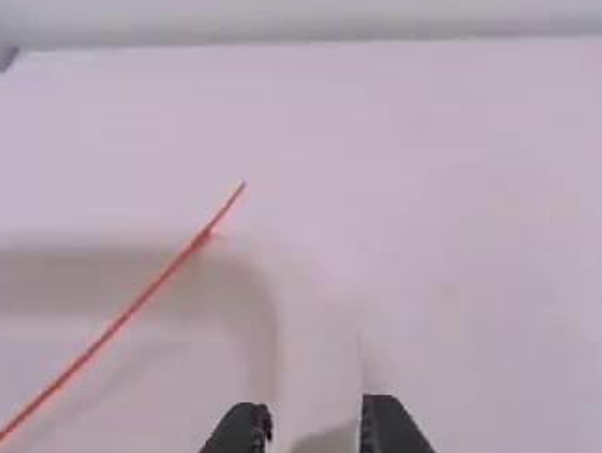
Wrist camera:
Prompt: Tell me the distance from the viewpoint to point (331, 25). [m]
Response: about 0.56 m

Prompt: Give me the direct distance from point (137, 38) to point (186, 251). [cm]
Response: about 30 cm

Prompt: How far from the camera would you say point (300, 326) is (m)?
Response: about 0.29 m

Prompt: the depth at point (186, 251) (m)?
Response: about 0.32 m

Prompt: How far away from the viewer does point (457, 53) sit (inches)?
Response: about 21 in

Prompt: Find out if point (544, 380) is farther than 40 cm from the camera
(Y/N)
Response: N

